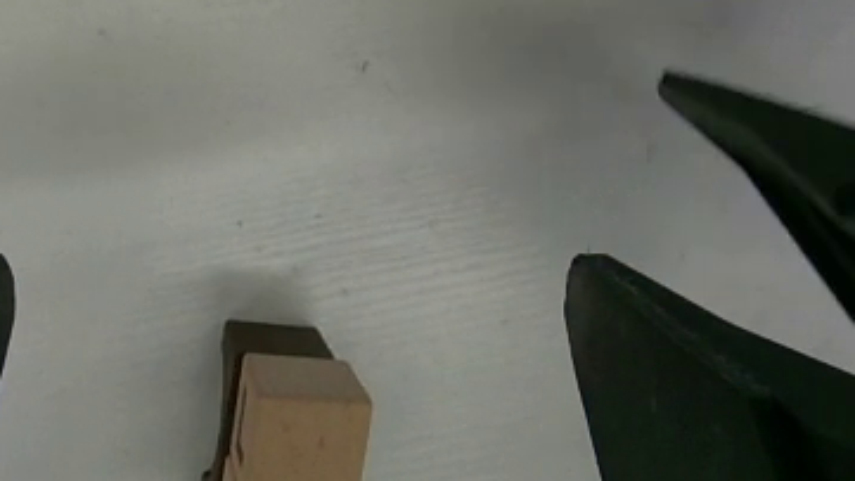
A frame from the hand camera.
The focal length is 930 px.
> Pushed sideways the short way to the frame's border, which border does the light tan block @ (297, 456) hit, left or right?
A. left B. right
A
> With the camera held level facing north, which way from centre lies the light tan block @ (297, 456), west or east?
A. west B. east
A
